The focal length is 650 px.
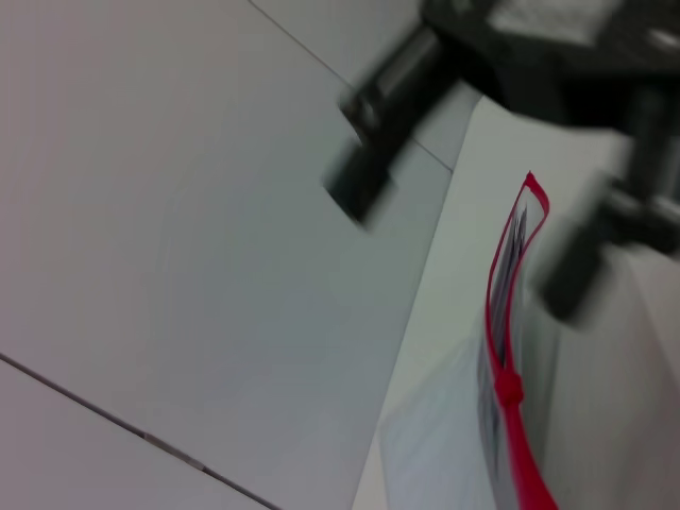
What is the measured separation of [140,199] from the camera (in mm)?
485

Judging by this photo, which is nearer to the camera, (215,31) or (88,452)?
(88,452)

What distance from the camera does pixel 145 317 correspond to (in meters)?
0.449

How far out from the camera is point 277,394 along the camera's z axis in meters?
0.488

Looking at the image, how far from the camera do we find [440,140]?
74.0cm

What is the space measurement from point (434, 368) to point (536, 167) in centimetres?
19.9

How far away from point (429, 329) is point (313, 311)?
100 millimetres

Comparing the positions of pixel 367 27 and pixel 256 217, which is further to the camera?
pixel 367 27

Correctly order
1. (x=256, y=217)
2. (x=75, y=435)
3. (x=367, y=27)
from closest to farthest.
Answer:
(x=75, y=435) < (x=256, y=217) < (x=367, y=27)

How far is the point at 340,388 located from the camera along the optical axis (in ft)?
1.720

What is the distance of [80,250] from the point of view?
0.442 metres

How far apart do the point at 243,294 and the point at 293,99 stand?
0.739 feet

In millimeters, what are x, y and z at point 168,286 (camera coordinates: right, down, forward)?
(-119, 21, 469)

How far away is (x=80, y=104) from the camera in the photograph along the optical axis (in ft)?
1.598

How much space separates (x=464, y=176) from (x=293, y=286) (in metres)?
0.259

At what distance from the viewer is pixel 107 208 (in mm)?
466

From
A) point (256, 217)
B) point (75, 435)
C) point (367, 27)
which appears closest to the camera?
point (75, 435)

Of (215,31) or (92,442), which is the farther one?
(215,31)

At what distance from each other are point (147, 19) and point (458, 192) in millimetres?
344

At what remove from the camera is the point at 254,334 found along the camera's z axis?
0.496 metres

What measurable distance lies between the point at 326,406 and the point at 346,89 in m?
0.343

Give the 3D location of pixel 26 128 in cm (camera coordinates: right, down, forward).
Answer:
(-21.3, -9.0, 45.5)

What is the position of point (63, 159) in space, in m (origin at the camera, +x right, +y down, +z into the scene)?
(-0.190, -0.069, 0.461)
